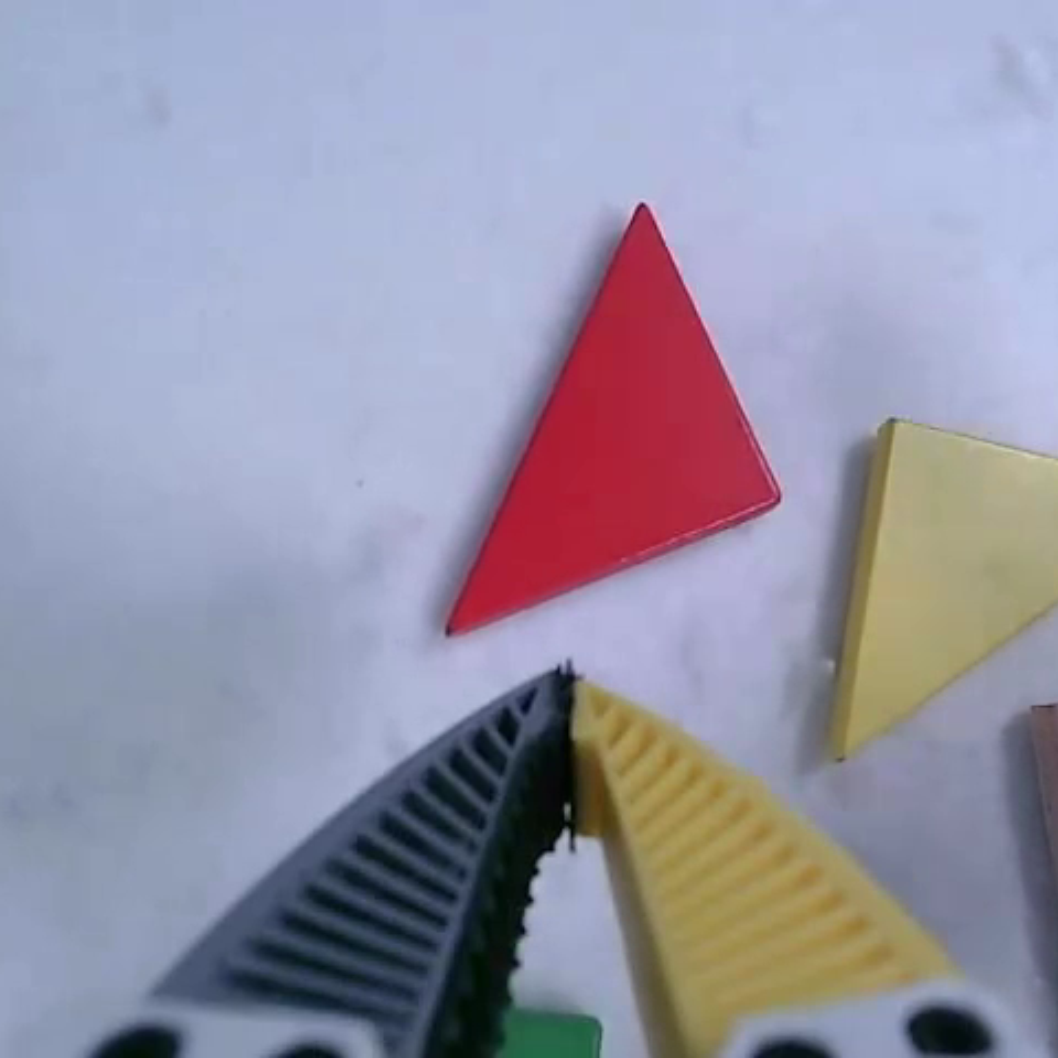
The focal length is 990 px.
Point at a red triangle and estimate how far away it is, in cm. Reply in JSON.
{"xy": [620, 439], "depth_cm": 18.4}
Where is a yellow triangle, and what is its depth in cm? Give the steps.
Position in the image: (959, 560)
Edge pixels: (878, 438), (1020, 632)
Size in pixels = √((1020 - 878)² + (632 - 438)²) = 240 px
Actual size ≈ 4.5 cm
Depth = focal length × actual size / size in pixels = 990 × 4.5 / 240 = 18.6 cm
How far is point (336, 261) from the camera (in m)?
0.19
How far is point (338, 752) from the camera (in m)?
0.17
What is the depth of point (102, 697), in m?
0.17
